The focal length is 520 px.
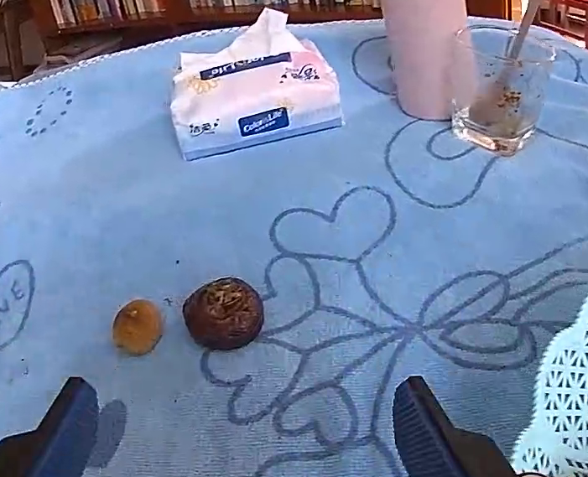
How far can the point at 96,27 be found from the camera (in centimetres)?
171.5

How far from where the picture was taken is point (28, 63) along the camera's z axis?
6.596 feet

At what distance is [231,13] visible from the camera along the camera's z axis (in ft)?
4.726

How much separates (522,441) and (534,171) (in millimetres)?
222

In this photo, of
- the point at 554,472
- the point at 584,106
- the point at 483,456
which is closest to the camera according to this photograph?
the point at 483,456

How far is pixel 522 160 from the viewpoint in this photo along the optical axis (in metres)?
0.326

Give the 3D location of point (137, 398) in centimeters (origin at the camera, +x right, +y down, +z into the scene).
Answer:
(-7.4, 7.7, 23.0)

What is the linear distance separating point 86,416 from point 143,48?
496mm

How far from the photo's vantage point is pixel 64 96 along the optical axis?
495mm

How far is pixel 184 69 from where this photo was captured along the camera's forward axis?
397 millimetres

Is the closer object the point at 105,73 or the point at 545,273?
the point at 545,273

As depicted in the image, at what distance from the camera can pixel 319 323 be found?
25.1 cm

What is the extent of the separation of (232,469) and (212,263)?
12.6cm

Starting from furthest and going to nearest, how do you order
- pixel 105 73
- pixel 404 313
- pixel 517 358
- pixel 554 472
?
pixel 105 73, pixel 404 313, pixel 517 358, pixel 554 472

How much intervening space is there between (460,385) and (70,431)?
0.563 feet

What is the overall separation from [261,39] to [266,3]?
44.51 inches

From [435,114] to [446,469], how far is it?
339 millimetres

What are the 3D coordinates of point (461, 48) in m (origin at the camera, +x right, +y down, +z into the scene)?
(0.117, -0.130, 0.326)

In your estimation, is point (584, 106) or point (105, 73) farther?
point (105, 73)

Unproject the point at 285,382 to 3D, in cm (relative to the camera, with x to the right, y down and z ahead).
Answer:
(-0.3, 6.5, 22.8)

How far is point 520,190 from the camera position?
304 millimetres

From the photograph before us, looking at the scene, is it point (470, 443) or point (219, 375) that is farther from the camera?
point (219, 375)

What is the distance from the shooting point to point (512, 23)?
477mm
